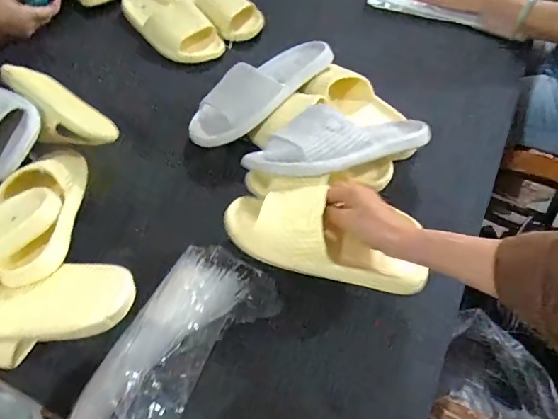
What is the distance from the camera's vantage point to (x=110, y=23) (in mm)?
921

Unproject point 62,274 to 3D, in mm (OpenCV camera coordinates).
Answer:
(-247, 74, 527)

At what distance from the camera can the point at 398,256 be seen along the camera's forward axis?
1.677 ft

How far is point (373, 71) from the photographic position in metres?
1.095

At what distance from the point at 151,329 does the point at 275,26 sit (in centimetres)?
83.8

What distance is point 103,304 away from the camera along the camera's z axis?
0.473m

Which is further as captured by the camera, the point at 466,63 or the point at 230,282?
the point at 466,63

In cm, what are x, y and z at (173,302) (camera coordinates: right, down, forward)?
(-12.4, 11.0, 54.6)

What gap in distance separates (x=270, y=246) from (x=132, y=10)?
2.135 ft

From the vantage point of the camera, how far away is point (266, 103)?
69.6cm

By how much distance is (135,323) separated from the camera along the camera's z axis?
21.01 inches

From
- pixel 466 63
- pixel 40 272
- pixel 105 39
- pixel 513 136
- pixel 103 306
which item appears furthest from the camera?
pixel 513 136

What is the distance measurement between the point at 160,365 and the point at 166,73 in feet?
1.825

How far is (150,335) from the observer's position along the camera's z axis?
1.717 ft

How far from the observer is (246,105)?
0.695 meters

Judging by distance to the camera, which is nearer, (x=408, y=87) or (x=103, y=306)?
(x=103, y=306)

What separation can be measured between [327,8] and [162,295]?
2.439 feet

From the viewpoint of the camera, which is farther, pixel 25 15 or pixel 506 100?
pixel 506 100

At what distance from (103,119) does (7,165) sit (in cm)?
15.2

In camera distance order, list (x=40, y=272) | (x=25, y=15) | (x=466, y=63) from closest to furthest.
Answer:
(x=40, y=272), (x=25, y=15), (x=466, y=63)

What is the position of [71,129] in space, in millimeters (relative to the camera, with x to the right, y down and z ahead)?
(-283, -110, 631)

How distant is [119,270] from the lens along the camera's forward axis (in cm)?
50.3

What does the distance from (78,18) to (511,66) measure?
921mm
